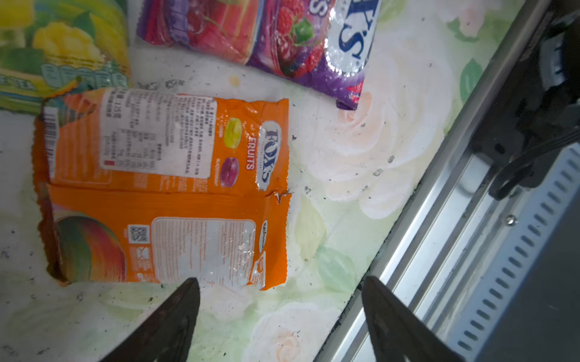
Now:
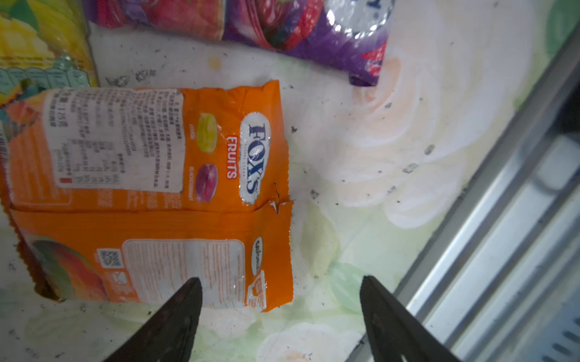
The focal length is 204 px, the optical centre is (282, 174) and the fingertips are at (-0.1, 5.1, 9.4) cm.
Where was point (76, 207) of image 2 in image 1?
[114, 186]
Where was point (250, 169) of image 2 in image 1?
[266, 163]
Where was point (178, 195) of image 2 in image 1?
[206, 180]
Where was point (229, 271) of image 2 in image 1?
[241, 247]
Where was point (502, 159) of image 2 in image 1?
[438, 169]
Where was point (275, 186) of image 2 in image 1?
[278, 180]
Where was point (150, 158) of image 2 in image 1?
[184, 149]
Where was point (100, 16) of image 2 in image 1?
[147, 35]
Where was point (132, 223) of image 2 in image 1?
[163, 203]
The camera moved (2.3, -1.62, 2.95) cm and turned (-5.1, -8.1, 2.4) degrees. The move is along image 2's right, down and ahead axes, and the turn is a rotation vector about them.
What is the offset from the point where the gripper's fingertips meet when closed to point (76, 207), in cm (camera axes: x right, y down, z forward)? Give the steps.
Match in image 1: (114, 186)
Lens distortion: small
Corrected for the turn = (114, 186) rotated by (5.1, 8.1, -2.4) degrees = (158, 173)
Parallax in x = 158 - 76 = 82 px
Pixels from centre = 158 - 282 = -124 px
Depth = (focal length * move right - pixels from centre * move ahead) / parallax = (204 * 2.3 - (-124) * 2.95) / 82 = (469.2 - (-365.8)) / 82 = 835 / 82 = 10.2 cm
Right of the camera = (x - centre x) * depth / focal length = (76 - 282) * 10.2 / 204 = -10.3 cm
Down from the camera = (y - centre y) * depth / focal length = (207 - 174) * 10.2 / 204 = 1.6 cm
Offset = (right, down, depth) - fingertips = (-10.3, 1.6, 10.2) - (-0.1, 5.1, 9.4) = (-10.2, -3.5, 0.8) cm
Would closing now pinch that exact spot? no
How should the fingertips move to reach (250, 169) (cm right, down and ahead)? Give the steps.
Match in image 1: (266, 163)
Lens distortion: small
Corrected for the turn = (266, 163) rotated by (5.1, 8.1, -2.4) degrees = (294, 145)
Parallax in x = 294 - 250 = 44 px
Pixels from centre = 294 - 282 = 12 px
Depth = (focal length * move right - pixels from centre * move ahead) / parallax = (204 * 2.3 - 12 * 2.95) / 44 = (469.2 - 35.4) / 44 = 433.8 / 44 = 9.9 cm
Right of the camera = (x - centre x) * depth / focal length = (250 - 282) * 9.9 / 204 = -1.6 cm
Down from the camera = (y - centre y) * depth / focal length = (169 - 174) * 9.9 / 204 = -0.2 cm
Offset = (right, down, depth) - fingertips = (-1.6, -0.2, 9.9) - (-0.1, 5.1, 9.4) = (-1.5, -5.3, 0.5) cm
Would closing now pinch that exact spot? no
